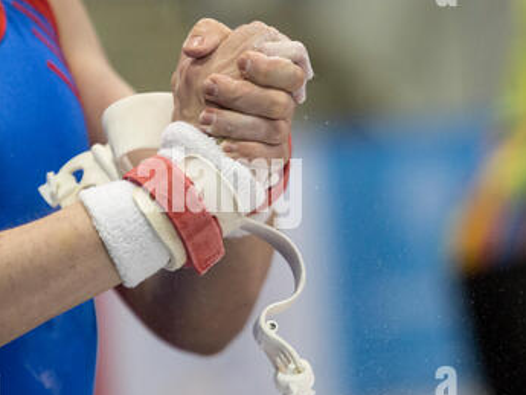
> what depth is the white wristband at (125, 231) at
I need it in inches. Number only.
35.0
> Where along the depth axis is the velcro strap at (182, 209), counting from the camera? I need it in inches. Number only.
35.2
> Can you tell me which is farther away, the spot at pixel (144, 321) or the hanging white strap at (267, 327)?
spot at pixel (144, 321)
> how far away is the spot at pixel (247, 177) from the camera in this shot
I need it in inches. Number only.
36.7
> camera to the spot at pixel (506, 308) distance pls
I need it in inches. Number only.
43.5
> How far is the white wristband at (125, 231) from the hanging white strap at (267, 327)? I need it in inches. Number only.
6.2
